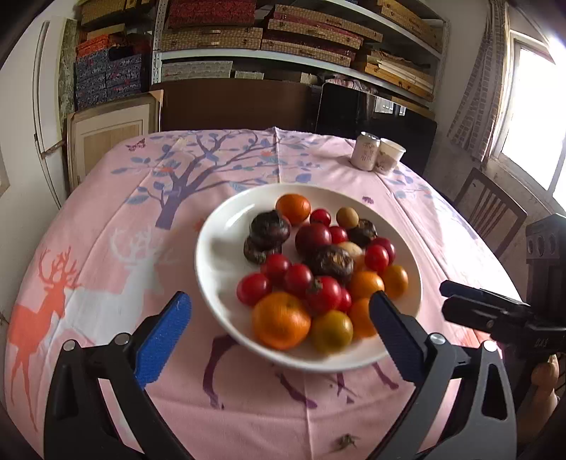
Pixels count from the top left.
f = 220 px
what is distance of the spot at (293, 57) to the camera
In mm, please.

roughly 915 mm

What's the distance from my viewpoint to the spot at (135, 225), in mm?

roughly 254 mm

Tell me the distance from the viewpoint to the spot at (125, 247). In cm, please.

roughly 22.2 cm

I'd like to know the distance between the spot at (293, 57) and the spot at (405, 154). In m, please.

roughly 0.992 m

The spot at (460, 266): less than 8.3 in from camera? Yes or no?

no

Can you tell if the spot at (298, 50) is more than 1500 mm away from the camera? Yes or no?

no

